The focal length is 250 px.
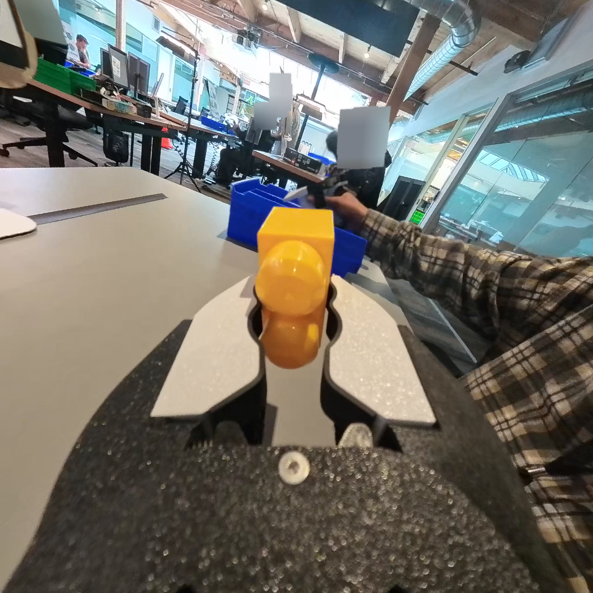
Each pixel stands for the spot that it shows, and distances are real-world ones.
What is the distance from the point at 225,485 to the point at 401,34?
470.5 cm

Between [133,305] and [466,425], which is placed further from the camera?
[133,305]

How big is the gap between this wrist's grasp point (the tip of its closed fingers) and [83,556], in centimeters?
12.1

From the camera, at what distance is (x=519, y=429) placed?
305 mm

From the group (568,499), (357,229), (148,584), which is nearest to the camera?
(148,584)

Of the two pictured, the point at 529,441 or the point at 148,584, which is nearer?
the point at 148,584

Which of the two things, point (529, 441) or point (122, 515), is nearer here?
point (122, 515)

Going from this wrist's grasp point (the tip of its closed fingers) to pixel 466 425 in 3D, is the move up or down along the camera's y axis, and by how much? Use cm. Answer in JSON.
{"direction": "down", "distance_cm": 4.2}

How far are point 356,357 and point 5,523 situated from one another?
0.19m

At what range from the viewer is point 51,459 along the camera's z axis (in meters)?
0.14

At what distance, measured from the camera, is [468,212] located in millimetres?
3180

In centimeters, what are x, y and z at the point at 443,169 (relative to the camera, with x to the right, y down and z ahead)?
(257.9, -222.8, 436.1)

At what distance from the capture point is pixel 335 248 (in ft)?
1.63

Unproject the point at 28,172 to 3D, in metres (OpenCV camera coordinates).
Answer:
(-0.466, -0.215, 0.433)

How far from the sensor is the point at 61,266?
27.5 cm

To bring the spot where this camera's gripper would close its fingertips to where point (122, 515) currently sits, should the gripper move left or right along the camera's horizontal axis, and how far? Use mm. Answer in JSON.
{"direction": "left", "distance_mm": 29}

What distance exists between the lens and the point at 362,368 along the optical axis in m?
0.07

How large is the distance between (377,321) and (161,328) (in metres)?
0.23

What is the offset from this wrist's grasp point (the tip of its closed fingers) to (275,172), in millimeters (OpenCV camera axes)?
(-154, -906, 1699)

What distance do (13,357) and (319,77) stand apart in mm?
4017

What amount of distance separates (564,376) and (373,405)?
1.225 feet

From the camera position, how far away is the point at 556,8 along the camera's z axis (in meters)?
2.66

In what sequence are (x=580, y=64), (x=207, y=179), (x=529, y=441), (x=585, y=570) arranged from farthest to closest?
(x=207, y=179) > (x=580, y=64) > (x=529, y=441) > (x=585, y=570)

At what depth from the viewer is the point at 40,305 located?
0.23 m

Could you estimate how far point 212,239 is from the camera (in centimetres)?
48.1

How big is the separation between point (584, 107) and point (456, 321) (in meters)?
2.16

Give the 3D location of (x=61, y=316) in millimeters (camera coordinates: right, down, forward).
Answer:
(-210, 18, 223)
